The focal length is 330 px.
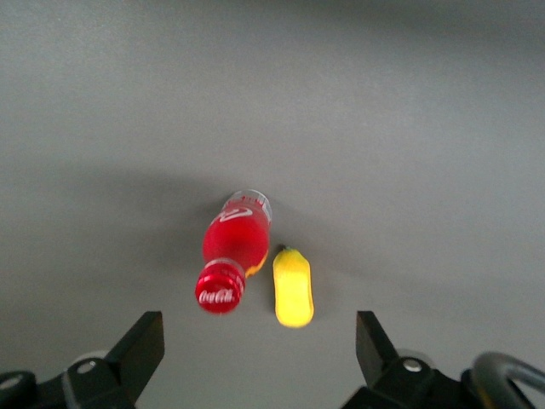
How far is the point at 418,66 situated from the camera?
1.061 ft

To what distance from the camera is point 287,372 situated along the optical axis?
0.405m

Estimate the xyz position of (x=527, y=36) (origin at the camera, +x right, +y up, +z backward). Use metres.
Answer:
(0.245, 0.165, -0.318)

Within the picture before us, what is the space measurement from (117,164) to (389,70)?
295 millimetres

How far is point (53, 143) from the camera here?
1.108ft

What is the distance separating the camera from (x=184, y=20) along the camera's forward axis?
12.26 inches

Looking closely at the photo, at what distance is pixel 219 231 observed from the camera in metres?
0.235

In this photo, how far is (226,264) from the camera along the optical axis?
0.621ft

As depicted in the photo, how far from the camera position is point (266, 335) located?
393mm

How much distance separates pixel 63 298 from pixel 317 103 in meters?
0.362

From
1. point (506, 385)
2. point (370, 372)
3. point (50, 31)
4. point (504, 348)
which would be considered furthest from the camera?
point (504, 348)

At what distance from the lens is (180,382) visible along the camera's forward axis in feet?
1.336

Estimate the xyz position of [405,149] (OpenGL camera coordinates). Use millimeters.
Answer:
(135, 58, -343)

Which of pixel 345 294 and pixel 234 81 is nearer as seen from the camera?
pixel 234 81

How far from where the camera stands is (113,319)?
0.386 metres

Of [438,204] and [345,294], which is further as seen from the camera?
[345,294]

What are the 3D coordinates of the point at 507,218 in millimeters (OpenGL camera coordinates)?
(256, -15, -361)

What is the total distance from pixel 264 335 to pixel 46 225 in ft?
0.906

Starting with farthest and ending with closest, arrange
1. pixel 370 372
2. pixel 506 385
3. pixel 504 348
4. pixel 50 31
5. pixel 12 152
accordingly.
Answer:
pixel 504 348, pixel 12 152, pixel 50 31, pixel 370 372, pixel 506 385

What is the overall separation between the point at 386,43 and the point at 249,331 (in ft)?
1.138

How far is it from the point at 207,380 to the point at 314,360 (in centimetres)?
13.6

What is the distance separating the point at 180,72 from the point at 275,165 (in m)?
0.132

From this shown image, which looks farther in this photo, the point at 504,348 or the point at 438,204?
the point at 504,348
